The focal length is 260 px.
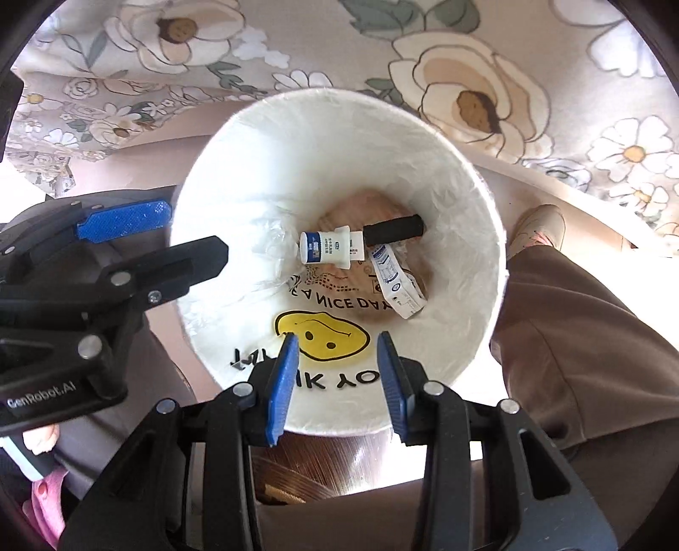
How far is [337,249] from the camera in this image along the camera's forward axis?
0.362 metres

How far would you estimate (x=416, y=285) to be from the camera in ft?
1.019

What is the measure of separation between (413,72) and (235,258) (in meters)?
0.224

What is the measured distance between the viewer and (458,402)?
0.223 ft

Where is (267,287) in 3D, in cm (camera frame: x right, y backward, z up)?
(-7.9, -29.1, -1.1)

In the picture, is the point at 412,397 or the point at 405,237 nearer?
the point at 412,397

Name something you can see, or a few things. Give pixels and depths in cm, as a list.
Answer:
- white-and-blue carton (393, 280): 31.7 cm
- white bin (467, 178): 12.5 cm
- shoe (537, 229): 30.0 cm
- black foam tube (393, 229): 37.0 cm
- floral cloth (467, 85): 8.4 cm
- white-and-blue bottle (325, 250): 35.7 cm

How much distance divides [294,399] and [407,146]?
0.723 feet

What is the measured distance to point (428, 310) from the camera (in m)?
0.281

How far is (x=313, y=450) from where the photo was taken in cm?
26.6

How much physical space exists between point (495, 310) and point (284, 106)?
194mm

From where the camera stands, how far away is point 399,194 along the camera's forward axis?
1.028 ft

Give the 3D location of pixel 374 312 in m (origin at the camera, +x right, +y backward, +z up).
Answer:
(0.050, -0.345, -0.046)

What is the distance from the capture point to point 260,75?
12.9 centimetres

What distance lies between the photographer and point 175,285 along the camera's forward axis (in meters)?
0.078

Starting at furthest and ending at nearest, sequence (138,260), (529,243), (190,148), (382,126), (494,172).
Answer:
(190,148), (494,172), (529,243), (382,126), (138,260)

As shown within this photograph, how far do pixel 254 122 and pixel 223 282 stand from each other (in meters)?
0.149

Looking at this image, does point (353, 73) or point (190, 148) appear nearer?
point (353, 73)
